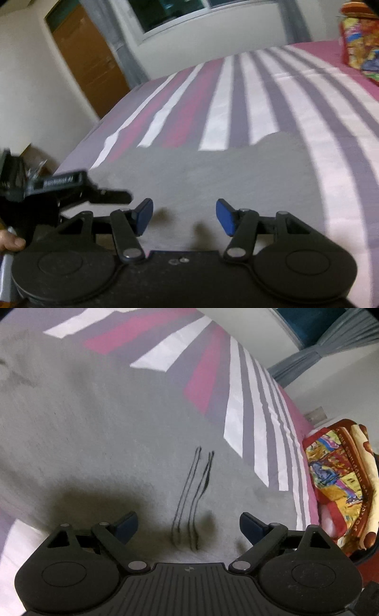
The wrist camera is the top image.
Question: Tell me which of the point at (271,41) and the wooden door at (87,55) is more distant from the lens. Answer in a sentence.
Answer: The wooden door at (87,55) lies farther out.

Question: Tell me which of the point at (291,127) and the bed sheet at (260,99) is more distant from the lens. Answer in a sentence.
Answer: The bed sheet at (260,99) lies farther out.

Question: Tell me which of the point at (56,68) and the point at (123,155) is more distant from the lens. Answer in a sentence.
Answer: The point at (56,68) lies farther out.

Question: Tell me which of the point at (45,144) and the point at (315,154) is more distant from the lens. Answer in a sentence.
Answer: The point at (45,144) lies farther out.

